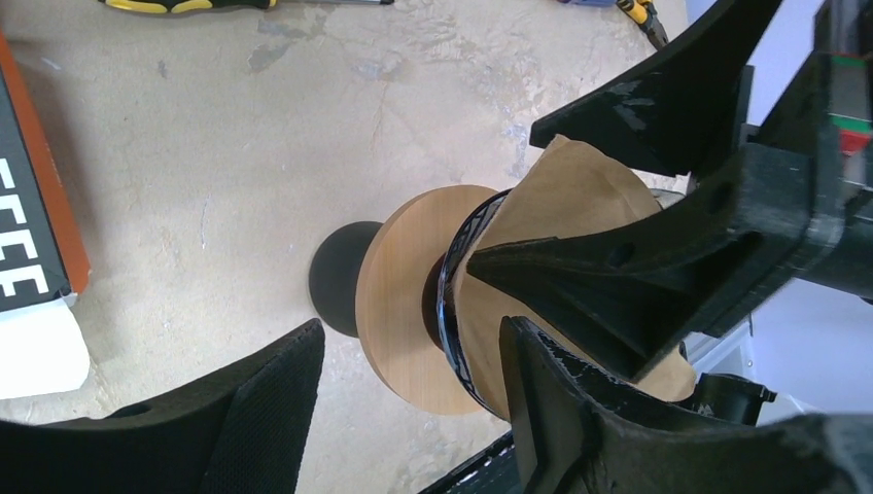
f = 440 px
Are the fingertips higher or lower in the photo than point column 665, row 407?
Higher
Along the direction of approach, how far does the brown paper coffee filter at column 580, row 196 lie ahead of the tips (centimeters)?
4.6
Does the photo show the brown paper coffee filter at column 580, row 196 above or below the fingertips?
Above
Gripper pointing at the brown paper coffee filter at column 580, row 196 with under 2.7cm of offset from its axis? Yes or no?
No
